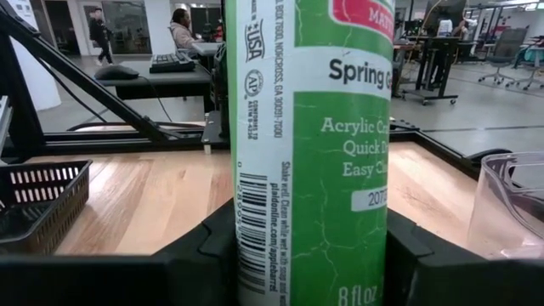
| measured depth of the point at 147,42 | 14 ft |
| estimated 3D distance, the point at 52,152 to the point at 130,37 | 15 ft |
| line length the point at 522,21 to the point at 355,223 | 20 ft |
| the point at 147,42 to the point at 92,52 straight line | 3 ft |
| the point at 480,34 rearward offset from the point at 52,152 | 13 ft |
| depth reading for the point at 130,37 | 14 ft |
